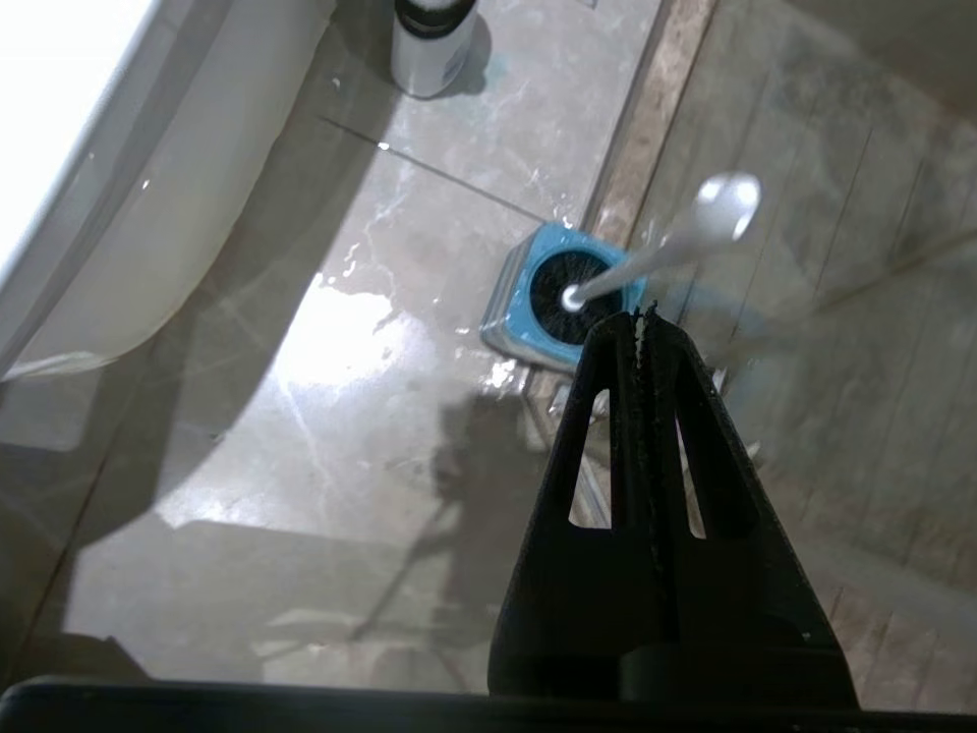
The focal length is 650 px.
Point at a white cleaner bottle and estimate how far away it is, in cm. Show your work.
Location: (439, 57)
Opposite edges: (392, 48), (468, 48)
Size in the image = 468 - 392 = 76 px
Actual size ≈ 6.9 cm
Depth = focal length × actual size / size in the image = 650 × 6.9 / 76 = 59.0 cm
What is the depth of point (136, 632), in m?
0.600
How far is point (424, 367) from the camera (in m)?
0.671
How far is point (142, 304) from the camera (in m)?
0.560
